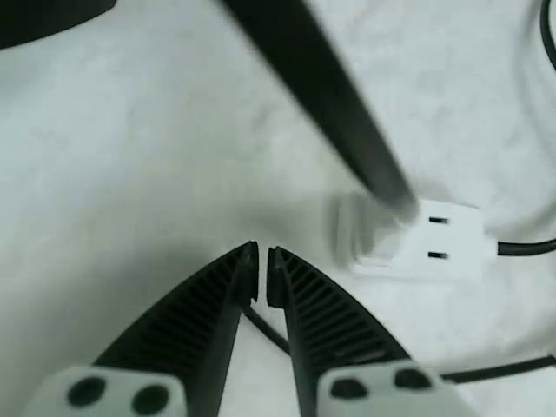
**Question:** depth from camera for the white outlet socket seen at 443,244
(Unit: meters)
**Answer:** 0.147 m.

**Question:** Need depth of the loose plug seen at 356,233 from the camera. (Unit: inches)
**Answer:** 5.8 in.

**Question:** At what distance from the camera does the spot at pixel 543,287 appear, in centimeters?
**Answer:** 15.5 cm.

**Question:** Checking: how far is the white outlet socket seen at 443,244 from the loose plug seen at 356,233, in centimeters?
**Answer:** 3.3 cm.

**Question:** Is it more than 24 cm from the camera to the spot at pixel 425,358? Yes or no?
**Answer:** No.

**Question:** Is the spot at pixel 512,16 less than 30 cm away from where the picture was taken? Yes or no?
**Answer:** Yes.

